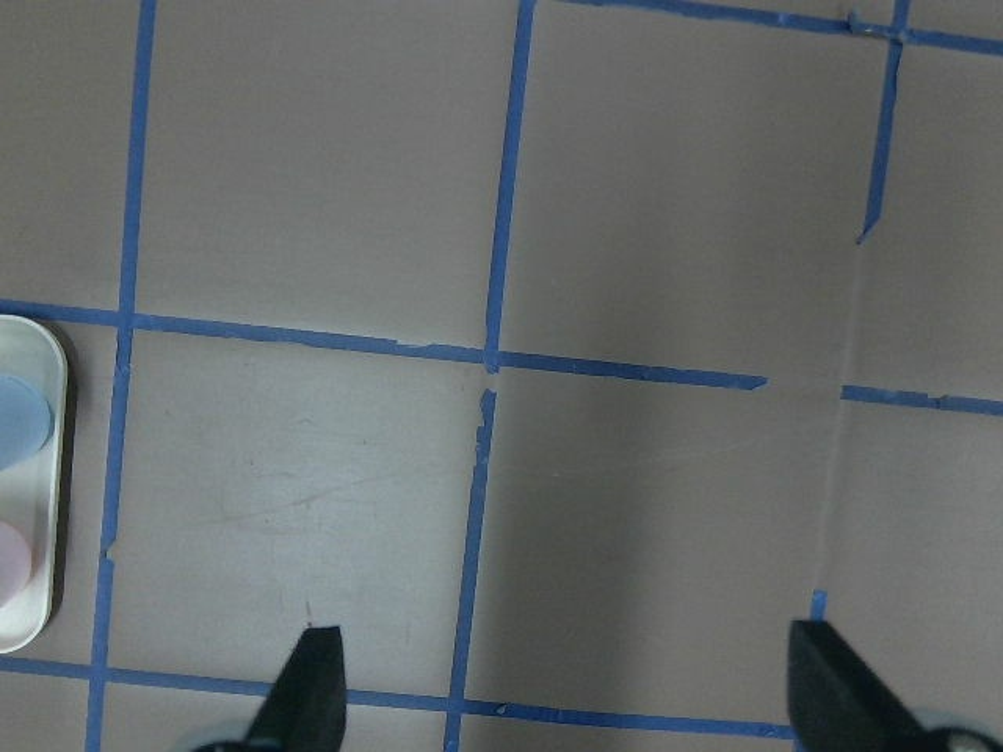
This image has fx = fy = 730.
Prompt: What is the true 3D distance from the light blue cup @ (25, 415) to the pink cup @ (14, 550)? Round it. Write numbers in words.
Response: Three inches.

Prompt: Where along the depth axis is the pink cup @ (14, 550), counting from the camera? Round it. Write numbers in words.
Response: Eighteen inches.

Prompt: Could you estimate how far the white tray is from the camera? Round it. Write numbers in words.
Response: Nineteen inches.

